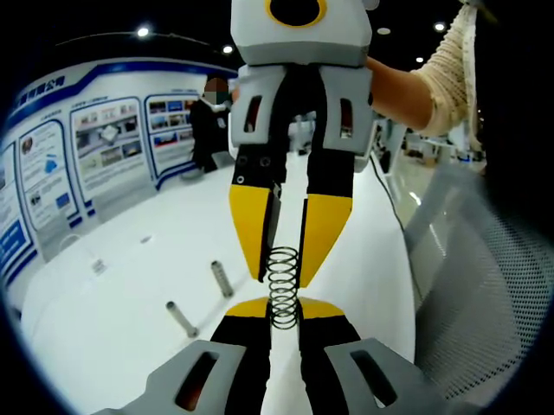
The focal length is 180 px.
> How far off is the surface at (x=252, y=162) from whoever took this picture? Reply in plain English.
That's 0.087 metres.
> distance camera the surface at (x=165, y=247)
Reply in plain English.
Roughly 0.366 metres from the viewpoint.
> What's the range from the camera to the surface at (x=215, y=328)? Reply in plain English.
The surface at (x=215, y=328) sits about 0.181 metres away.
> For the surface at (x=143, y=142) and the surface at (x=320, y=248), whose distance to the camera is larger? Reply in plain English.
The surface at (x=143, y=142) is deeper.
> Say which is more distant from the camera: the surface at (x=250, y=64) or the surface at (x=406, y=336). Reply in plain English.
The surface at (x=406, y=336).
